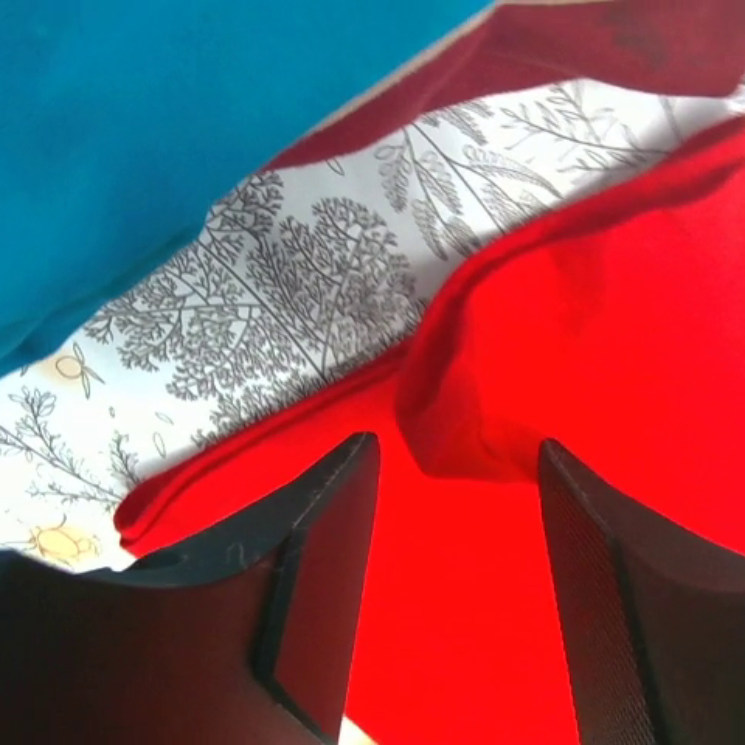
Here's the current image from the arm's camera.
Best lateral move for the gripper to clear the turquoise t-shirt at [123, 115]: right.
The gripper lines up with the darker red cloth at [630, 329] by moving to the right.
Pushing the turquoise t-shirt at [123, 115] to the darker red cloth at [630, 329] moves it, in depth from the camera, farther
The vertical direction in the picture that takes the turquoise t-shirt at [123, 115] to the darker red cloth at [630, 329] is down.
